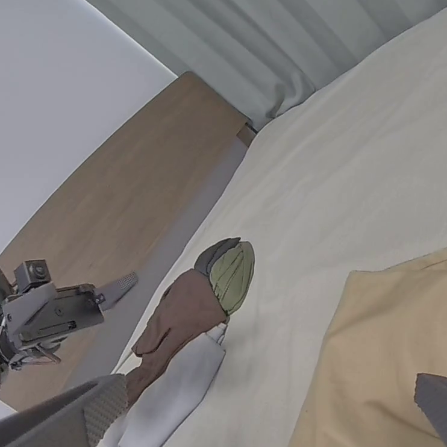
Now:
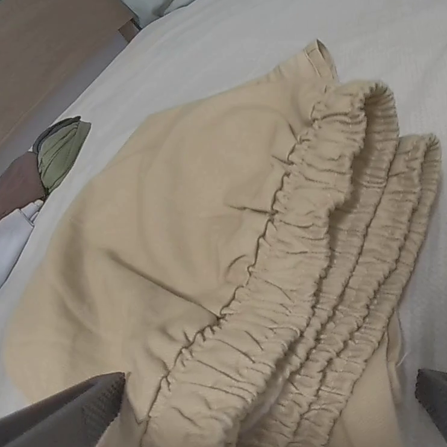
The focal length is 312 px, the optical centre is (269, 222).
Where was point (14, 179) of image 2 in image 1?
[186, 299]
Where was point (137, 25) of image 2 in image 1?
[252, 128]
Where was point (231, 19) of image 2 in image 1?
[374, 141]
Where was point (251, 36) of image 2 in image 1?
[414, 173]
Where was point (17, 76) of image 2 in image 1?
[156, 188]
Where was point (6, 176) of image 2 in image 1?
[174, 293]
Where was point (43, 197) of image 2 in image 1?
[224, 320]
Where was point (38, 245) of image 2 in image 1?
[240, 373]
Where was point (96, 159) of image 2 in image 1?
[283, 292]
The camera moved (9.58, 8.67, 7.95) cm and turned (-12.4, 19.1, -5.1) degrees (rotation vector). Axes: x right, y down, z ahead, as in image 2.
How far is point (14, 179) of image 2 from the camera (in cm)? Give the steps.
In image 1: (186, 299)
Lens distortion: too large to triangulate
Depth ~ 49.4 cm
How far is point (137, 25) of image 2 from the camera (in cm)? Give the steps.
In image 1: (252, 128)
Lens distortion: too large to triangulate
Depth ~ 121.7 cm
